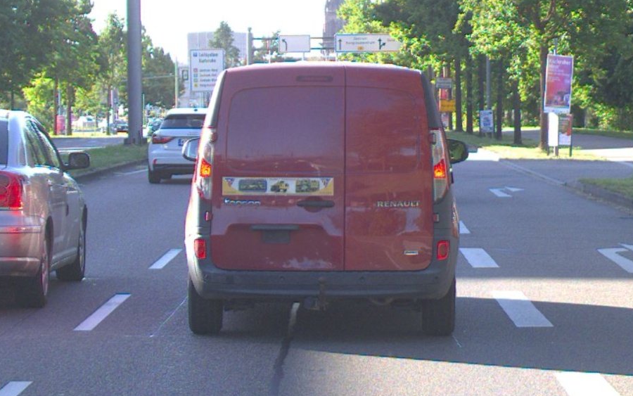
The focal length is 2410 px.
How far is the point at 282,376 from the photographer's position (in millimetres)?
13310

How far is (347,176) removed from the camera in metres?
14.7

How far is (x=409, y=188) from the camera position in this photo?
579 inches

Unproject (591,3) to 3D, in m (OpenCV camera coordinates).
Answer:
(7.68, -5.38, 67.02)

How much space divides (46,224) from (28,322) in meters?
0.69

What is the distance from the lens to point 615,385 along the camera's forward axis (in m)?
13.0

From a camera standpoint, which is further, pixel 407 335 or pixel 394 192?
pixel 407 335

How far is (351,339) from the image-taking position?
15529 mm

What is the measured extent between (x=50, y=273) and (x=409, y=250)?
3.36 metres

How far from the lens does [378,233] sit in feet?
48.2

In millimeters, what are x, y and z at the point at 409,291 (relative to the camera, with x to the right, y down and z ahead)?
(566, 563, 14664)

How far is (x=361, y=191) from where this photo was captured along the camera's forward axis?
48.1ft

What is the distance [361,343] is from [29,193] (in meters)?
2.72

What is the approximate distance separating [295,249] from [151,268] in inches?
284

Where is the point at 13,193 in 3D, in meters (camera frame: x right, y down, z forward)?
(-2.05, -0.03, 16.41)

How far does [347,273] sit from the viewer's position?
14.7 meters

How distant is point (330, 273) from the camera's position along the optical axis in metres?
14.7

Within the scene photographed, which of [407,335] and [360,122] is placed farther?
[407,335]

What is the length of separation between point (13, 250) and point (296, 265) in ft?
8.09

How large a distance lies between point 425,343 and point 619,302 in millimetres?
3467
